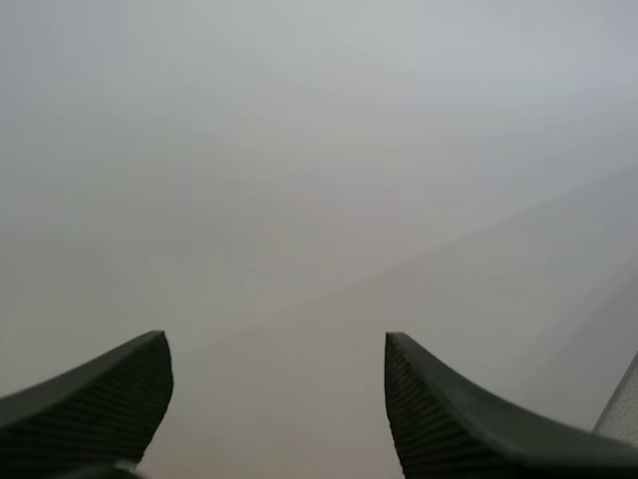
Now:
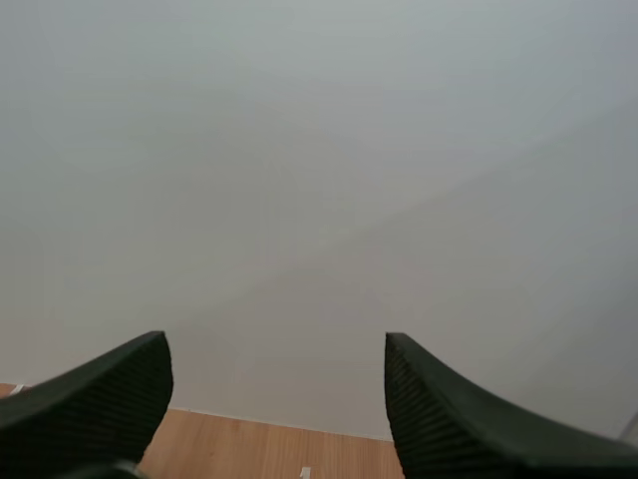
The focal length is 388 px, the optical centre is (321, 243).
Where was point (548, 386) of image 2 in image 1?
hidden
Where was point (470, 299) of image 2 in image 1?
hidden
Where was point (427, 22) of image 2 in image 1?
[372, 126]
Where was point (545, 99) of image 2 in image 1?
[472, 199]
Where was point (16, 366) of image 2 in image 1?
out of view
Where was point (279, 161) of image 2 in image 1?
[230, 233]
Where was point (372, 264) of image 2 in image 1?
[313, 338]
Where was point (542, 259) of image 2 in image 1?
[471, 341]
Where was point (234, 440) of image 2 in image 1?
out of view
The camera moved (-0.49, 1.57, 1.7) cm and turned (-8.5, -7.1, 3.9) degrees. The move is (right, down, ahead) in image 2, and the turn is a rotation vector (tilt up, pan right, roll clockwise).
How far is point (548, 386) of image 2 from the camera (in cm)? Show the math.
Same point in image 1: hidden, so can't triangulate
Estimated depth ≈ 50.1 cm
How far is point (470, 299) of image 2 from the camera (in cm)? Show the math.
Same point in image 1: hidden, so can't triangulate
Estimated depth ≈ 44.1 cm
